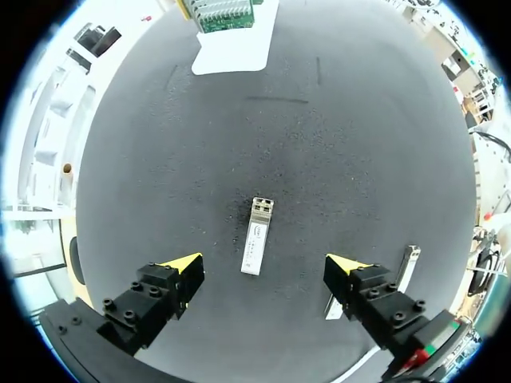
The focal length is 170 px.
**Question:** How about the small silver rectangular optical module, does it exceed 3 cm across? (Y/N)
**Answer:** N

**Question:** Report the point-to-point distance between the small silver rectangular optical module at column 257, row 248 and the black counter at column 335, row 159.
**Answer:** ~9.1 cm

